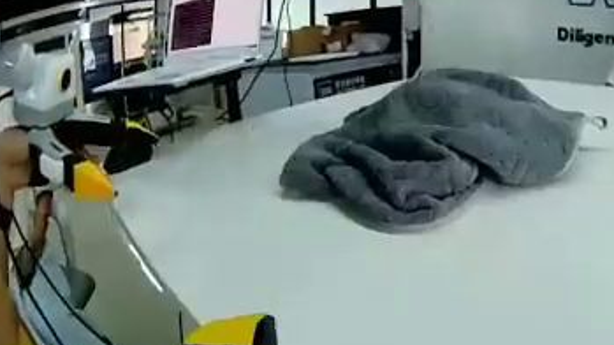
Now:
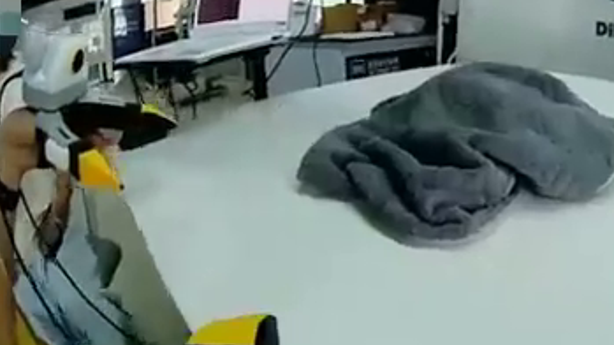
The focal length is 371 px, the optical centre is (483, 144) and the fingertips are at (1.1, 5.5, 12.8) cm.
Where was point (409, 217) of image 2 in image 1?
[383, 206]
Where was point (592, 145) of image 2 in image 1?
[546, 135]
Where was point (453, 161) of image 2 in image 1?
[420, 156]
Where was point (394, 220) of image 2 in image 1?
[371, 211]
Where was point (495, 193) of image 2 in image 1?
[460, 181]
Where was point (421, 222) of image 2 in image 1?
[394, 210]
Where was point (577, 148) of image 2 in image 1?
[533, 139]
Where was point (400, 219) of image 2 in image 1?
[375, 209]
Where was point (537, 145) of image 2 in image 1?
[494, 137]
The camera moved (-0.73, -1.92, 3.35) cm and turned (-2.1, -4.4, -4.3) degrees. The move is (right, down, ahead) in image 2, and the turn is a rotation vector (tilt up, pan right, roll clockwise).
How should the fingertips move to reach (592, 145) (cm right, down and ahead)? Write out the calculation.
In image 1: (546, 135)
Lens distortion: small
Without the rotation = (546, 135) rotated by (2.1, 4.4, 4.3) degrees = (577, 127)
Shift in y = 127 − 145 = -18 px
Pixels from centre = 127 − 144 = -17 px
Depth = (focal length × move down − pixels from centre × move ahead) ÷ shift = (371 × (-1.92) − (-17) × 3.35) ÷ (-18) = (-712.32 − (-56.95)) ÷ (-18) = -655.37 ÷ (-18) = 36.4 cm
Right of the camera ≈ 11.0 cm
Down from the camera ≈ 0.0 cm
From the fingertips = (right, down, depth) − fingertips = (11.0, 0.0, 36.4) − (1.1, 5.5, 12.8) = (9.9, -5.5, 23.6) cm
If I closed now, would that point be between the fingertips? no
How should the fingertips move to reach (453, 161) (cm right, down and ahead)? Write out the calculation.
In image 1: (420, 156)
Lens distortion: small
Without the rotation = (420, 156) rotated by (2.1, 4.4, 4.3) degrees = (449, 139)
Shift in y = 139 − 161 = -22 px
Pixels from centre = 139 − 144 = -5 px
Depth = (focal length × move down − pixels from centre × move ahead) ÷ shift = (371 × (-1.92) − (-5) × 3.35) ÷ (-22) = (-712.32 − (-16.75)) ÷ (-22) = -695.57 ÷ (-22) = 31.6 cm
Right of the camera = (x − centre x) × depth ÷ focal length = (453 − 483) × 31.6 ÷ 371 = -2.6 cm
Down from the camera = (y − centre y) × depth ÷ focal length = (161 − 144) × 31.6 ÷ 371 = 1.4 cm
From the fingertips = (right, down, depth) − fingertips = (-2.6, 1.4, 31.6) − (1.1, 5.5, 12.8) = (-3.7, -4.1, 18.8) cm
If I closed now, would that point be between the fingertips? no
